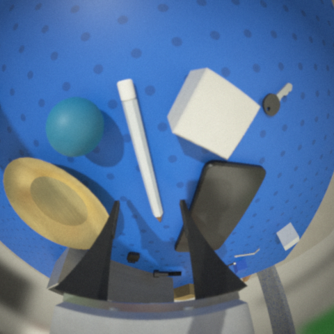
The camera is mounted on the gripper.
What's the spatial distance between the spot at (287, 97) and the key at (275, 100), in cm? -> Approximately 1.9 cm.
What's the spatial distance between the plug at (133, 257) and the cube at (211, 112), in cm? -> Approximately 21.6 cm.
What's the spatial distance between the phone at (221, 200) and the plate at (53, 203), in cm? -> Approximately 18.1 cm.
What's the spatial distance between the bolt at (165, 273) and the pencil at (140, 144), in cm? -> Approximately 24.8 cm.
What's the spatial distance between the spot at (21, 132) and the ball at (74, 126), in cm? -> Approximately 9.2 cm.
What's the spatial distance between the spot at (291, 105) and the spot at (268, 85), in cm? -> Approximately 3.5 cm.
